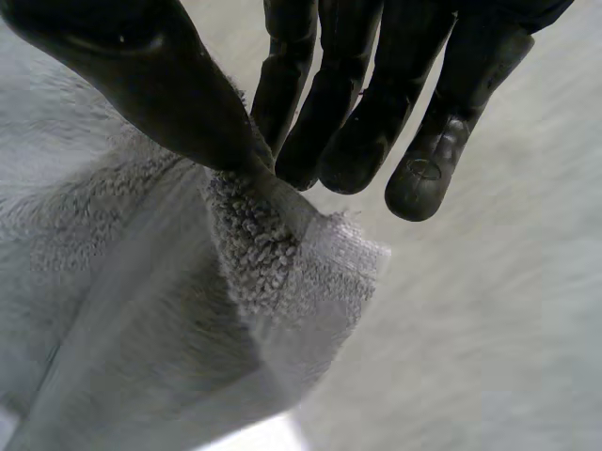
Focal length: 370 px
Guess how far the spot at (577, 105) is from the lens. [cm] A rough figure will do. The camera is 52 centimeters from the spot at (577, 105).
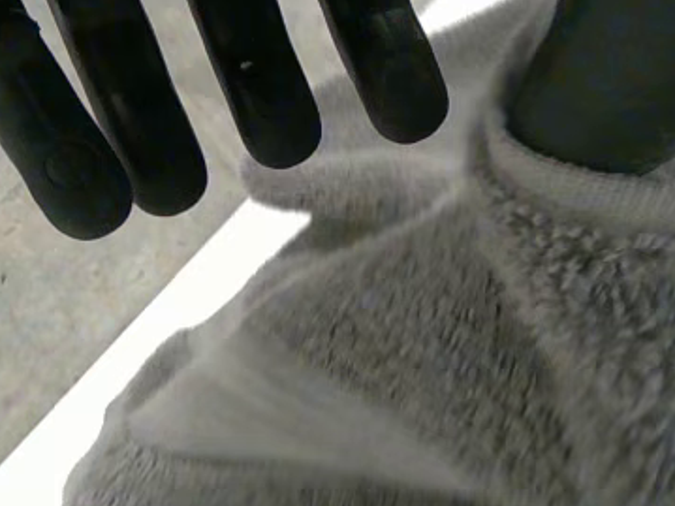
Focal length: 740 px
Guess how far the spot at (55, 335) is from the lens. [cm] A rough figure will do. The camera is 58 centimeters from the spot at (55, 335).
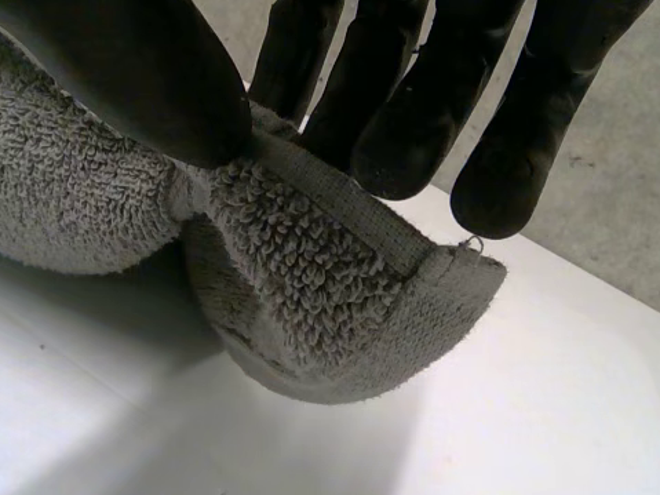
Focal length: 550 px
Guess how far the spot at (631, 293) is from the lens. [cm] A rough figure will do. The camera is 64 centimeters from the spot at (631, 293).
